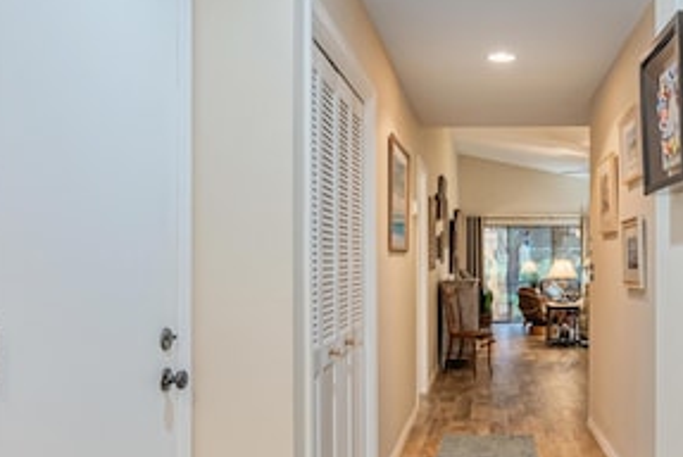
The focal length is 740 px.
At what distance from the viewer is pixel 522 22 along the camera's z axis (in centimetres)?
358

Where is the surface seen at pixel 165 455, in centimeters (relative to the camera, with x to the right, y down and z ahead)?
(-46, 62, 209)

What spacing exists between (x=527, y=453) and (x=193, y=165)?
3196mm

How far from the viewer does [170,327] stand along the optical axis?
83.6 inches

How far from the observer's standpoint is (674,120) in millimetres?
1665

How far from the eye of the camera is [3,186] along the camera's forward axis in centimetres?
149

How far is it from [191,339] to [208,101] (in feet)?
2.26

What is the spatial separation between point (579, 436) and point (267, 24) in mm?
3801

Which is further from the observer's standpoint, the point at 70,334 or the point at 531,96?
the point at 531,96

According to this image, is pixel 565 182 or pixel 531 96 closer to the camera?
pixel 531 96

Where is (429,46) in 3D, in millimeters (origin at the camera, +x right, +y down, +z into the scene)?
(509, -1003, 4096)

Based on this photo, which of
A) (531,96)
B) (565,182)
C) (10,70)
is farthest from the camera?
(565,182)

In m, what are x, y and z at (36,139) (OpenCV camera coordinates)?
(-0.58, -0.17, 1.59)

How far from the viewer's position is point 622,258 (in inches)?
154

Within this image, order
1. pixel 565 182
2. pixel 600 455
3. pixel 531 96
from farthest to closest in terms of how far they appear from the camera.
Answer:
pixel 565 182, pixel 531 96, pixel 600 455

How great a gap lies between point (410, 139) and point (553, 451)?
8.23 ft

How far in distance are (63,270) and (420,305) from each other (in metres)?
5.13

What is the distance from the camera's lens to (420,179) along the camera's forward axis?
6.29 meters

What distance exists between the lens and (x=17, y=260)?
1525 mm

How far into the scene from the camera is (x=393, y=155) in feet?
14.8

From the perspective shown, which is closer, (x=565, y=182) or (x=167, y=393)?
(x=167, y=393)

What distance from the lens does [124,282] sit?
75.1 inches

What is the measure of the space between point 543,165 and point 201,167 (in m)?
9.96
